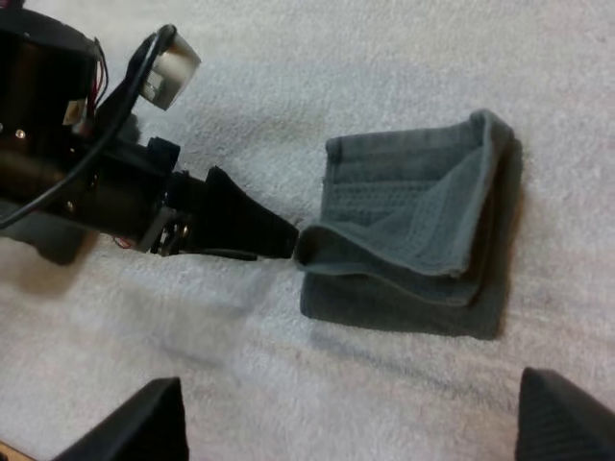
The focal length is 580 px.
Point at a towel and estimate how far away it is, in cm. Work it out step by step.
Position in the image: (405, 252)
Edges: (392, 330), (419, 130)
Size in pixels = √((419 − 392)² + (330 − 130)²) = 202 px
Actual size ≈ 15.0 cm
Distance from the camera = focal length × actual size / size in pixels = 580 × 15.0 / 202 = 43.1 cm
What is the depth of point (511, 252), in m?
0.39
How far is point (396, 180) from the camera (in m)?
0.44
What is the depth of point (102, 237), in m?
0.54
